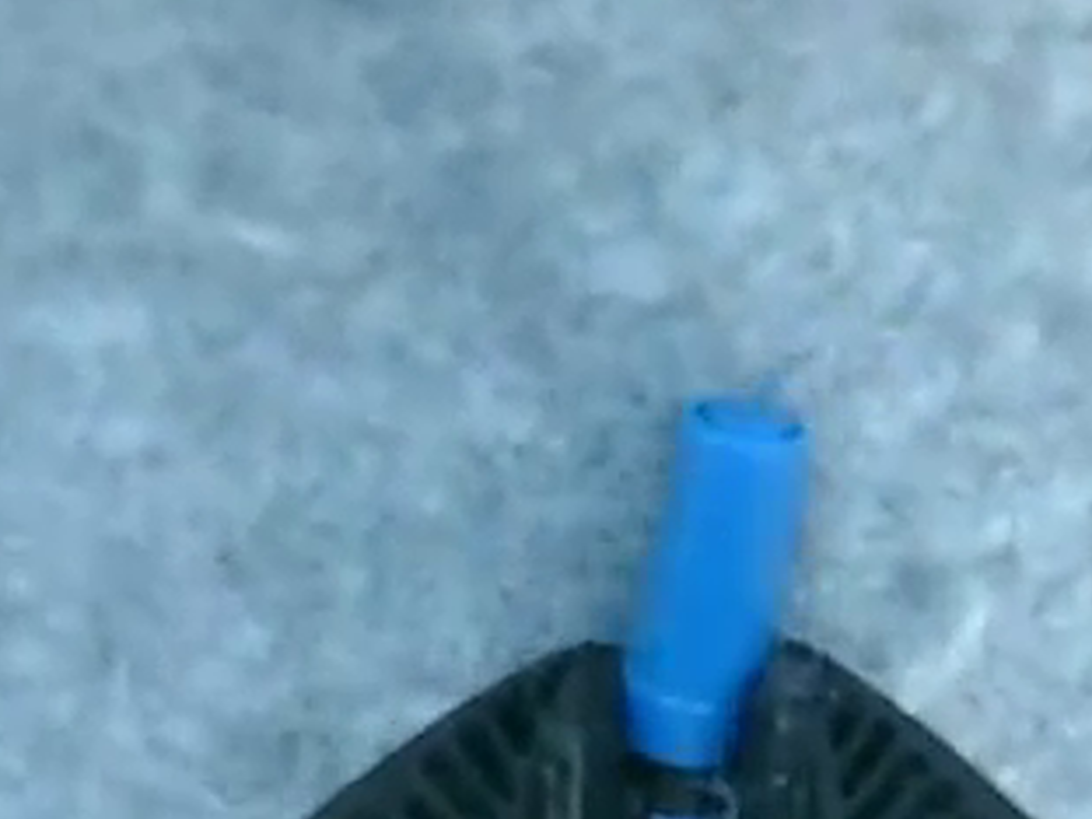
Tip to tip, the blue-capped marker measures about 27mm.
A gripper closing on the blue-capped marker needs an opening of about 10mm.
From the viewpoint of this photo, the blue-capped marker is 110mm away.
